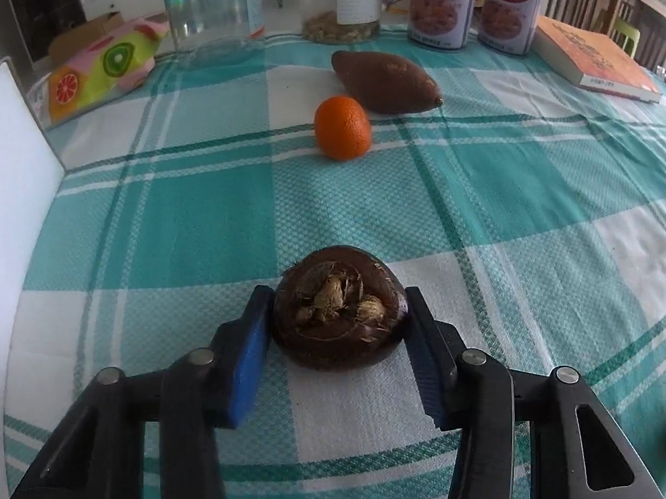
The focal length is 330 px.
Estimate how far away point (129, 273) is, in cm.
13.1
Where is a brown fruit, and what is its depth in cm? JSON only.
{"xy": [387, 83], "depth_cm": 18.2}
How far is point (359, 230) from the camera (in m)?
0.147
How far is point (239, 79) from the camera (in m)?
0.237
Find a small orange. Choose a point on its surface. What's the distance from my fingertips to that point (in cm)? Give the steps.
Where the fingertips would meet: at (334, 294), depth ~ 13.1 cm
Small orange: at (343, 128), depth ~ 15.9 cm
Ahead = object depth - fingertip depth = 15.9 - 13.1 = 2.8 cm
Right of the fingertips ~ 0.4 cm
Down from the fingertips ~ -7.5 cm
Distance = sqrt(ahead**2 + right**2 + down**2) = sqrt(2.8**2 + 0.4**2 + (-7.5)**2) = 8.0 cm
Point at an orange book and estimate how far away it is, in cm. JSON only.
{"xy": [587, 58], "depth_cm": 25.6}
